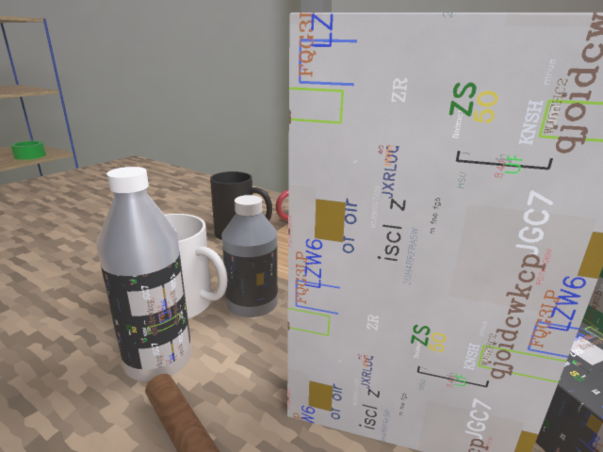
Depth reading at the bottle seen at (143,280)?
Options: 333 mm | 165 mm | 670 mm | 1349 mm
333 mm
The surface at (130,279) — depth?
Options: 158 mm | 330 mm | 75 mm | 690 mm
330 mm
I want to know how far the bottle seen at (143,280) is from the surface at (22,297).
Options: 1197 mm | 132 mm | 276 mm | 574 mm
276 mm
Distance between the surface at (15,18) and the surface at (469,402) please
Options: 1069 mm | 1661 mm
1661 mm
